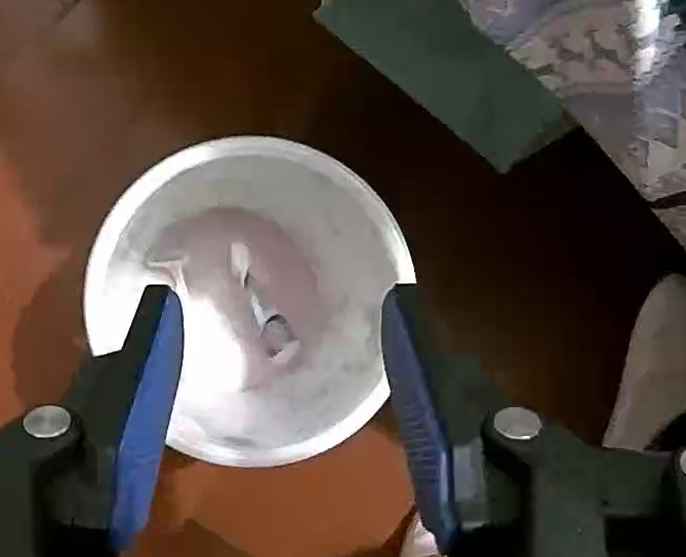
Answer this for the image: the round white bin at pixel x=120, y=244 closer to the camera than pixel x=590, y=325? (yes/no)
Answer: yes
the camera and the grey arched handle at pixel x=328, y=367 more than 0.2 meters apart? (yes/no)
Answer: not found
